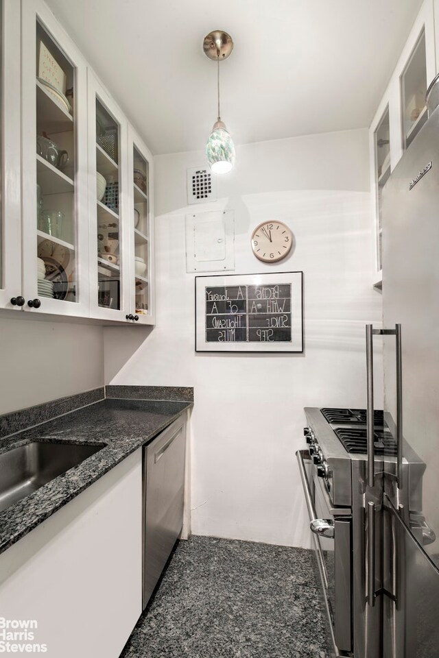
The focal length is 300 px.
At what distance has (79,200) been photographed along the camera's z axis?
1.31 metres

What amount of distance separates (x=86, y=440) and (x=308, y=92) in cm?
199

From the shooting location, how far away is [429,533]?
2.16 feet

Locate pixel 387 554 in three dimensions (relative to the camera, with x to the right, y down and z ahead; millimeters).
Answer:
(537, 720, 969)

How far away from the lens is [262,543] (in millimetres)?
1908

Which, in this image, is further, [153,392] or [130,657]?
[153,392]

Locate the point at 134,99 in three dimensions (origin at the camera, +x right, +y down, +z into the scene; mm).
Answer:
(-451, -1222, 1619)

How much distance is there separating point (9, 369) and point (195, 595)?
4.68 ft

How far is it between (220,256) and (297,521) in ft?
5.72

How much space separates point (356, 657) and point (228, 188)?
2306 millimetres

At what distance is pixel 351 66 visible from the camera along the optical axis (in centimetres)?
140

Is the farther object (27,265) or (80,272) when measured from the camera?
(80,272)

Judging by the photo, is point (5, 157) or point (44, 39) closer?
point (5, 157)

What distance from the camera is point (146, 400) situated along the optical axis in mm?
2096

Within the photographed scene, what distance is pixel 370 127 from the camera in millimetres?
1802

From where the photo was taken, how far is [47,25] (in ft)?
3.69

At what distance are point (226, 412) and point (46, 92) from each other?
1.80m

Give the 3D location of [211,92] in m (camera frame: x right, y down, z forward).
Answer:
(-0.04, -1.21, 1.55)

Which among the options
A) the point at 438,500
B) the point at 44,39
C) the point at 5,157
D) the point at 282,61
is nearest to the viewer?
the point at 438,500

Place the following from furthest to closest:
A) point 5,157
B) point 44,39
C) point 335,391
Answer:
point 335,391, point 44,39, point 5,157

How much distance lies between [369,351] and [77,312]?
3.68 ft

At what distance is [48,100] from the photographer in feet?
3.72

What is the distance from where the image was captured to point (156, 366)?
210 cm
